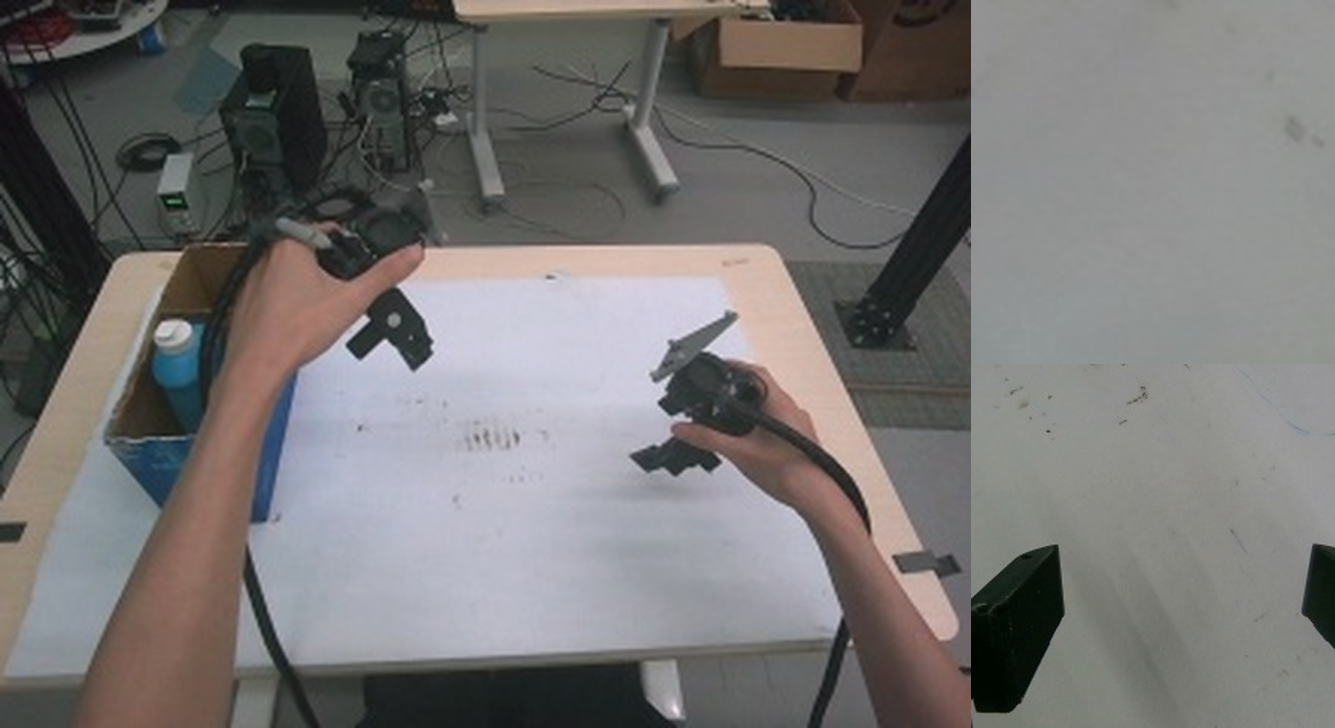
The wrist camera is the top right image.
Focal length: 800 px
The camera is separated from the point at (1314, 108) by 0.305 m.
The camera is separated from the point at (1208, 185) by 0.304 m.
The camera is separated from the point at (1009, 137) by 0.296 m.
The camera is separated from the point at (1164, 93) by 0.299 m.
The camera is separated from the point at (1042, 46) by 0.294 m.
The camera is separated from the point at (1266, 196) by 0.306 m.
